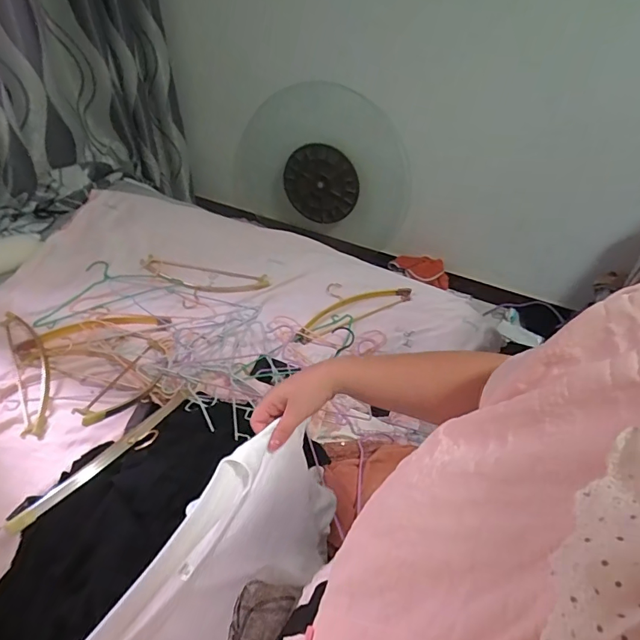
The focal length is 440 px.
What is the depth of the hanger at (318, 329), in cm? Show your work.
Endpoints: (293, 339), (410, 288)
Actual span: about 35.4 cm
Apparent span = sqrt((410 - 293)^2 + (339 - 288)^2) = 128 px
Depth = focal length * actual span / apparent span = 440 * 35.4 / 128 = 121.7 cm
